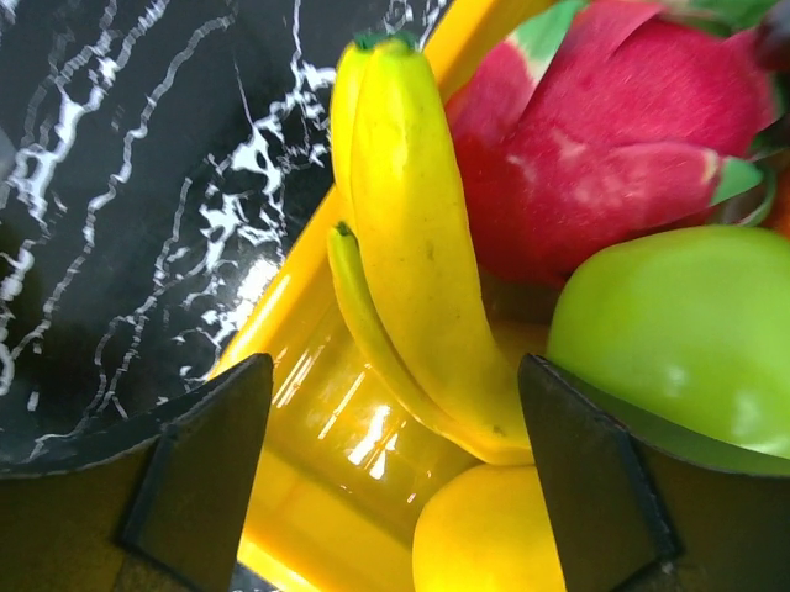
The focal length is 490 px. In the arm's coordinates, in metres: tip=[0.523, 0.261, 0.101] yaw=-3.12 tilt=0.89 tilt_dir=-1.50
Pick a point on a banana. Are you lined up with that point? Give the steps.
Banana: pixel (410, 209)
Spot straight below the gripper: (394, 363)
Offset right in the image ≈ 0.007 m
Offset up in the image ≈ 0.039 m
Image right, in the arm's axes = (cos(yaw), sin(yaw)) = (cos(-3.12), sin(-3.12)) = (-1.000, -0.022)
Image up, in the arm's axes = (-sin(yaw), cos(yaw)) = (0.022, -1.000)
Move = offset right × image right + offset up × image up = 0.007 × (-1.000, -0.022) + 0.039 × (0.022, -1.000) = (-0.006, -0.039) m
Target = tip + move = (0.523, 0.261) + (-0.006, -0.039) = (0.517, 0.222) m
Length of the move = √((-0.006)² + (-0.039)²) = 0.039 m
Lined up (within 0.02 m)? 0.039 ≥ 0.02, so no
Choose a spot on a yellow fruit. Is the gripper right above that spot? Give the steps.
Yellow fruit: pixel (484, 539)
Spot straight below the gripper: (394, 363)
Offset right in the image ≈ 0.029 m
Offset up in the image ≈ -0.066 m
Image right, in the arm's axes = (cos(yaw), sin(yaw)) = (cos(-3.12), sin(-3.12)) = (-1.000, -0.022)
Image up, in the arm's axes = (-sin(yaw), cos(yaw)) = (0.022, -1.000)
Move = offset right × image right + offset up × image up = 0.029 × (-1.000, -0.022) + (-0.066) × (0.022, -1.000) = (-0.030, 0.065) m
Target = tip + move = (0.523, 0.261) + (-0.030, 0.065) = (0.493, 0.326) m
Length of the move = √((-0.030)² + 0.065²) = 0.072 m
Lined up (within 0.02 m)? 0.072 ≥ 0.02, so no
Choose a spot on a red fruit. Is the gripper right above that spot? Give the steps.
Red fruit: pixel (612, 151)
Spot straight below the gripper: (394, 363)
Offset right in the image ≈ 0.063 m
Offset up in the image ≈ 0.061 m
Image right, in the arm's axes = (cos(yaw), sin(yaw)) = (cos(-3.12), sin(-3.12)) = (-1.000, -0.022)
Image up, in the arm's axes = (-sin(yaw), cos(yaw)) = (0.022, -1.000)
Move = offset right × image right + offset up × image up = 0.063 × (-1.000, -0.022) + 0.061 × (0.022, -1.000) = (-0.062, -0.062) m
Target = tip + move = (0.523, 0.261) + (-0.062, -0.062) = (0.461, 0.199) m
Length of the move = √((-0.062)² + (-0.062)²) = 0.088 m
Lined up (within 0.02 m)? 0.088 ≥ 0.02, so no
